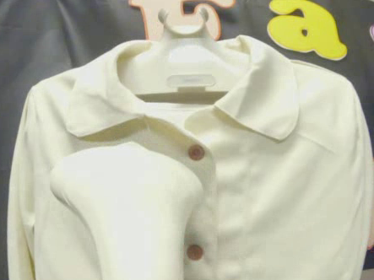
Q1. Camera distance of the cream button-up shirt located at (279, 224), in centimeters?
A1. 23.4 cm

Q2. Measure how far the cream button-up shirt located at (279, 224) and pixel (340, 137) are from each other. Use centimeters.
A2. 12.1 cm

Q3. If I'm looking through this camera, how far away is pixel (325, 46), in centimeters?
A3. 65.6 cm

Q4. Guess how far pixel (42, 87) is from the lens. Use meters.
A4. 0.308 m

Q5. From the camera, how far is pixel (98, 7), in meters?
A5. 0.665 m

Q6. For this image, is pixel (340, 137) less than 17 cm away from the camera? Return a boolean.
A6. false

